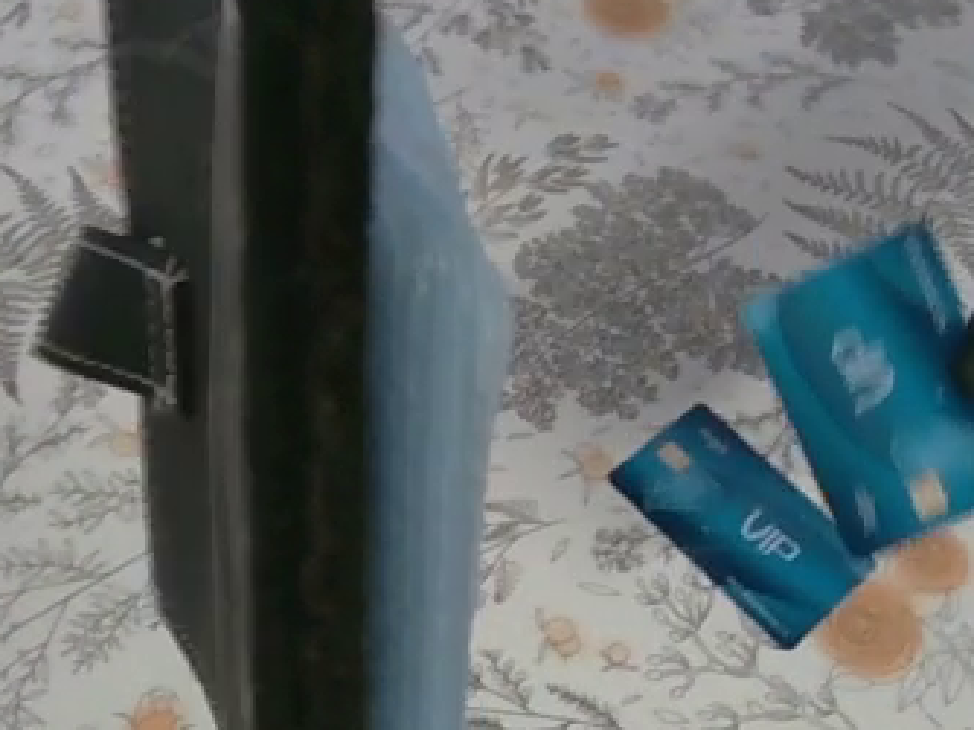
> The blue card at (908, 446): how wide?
About 1.8 inches.
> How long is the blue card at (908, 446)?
About 3.0 inches.
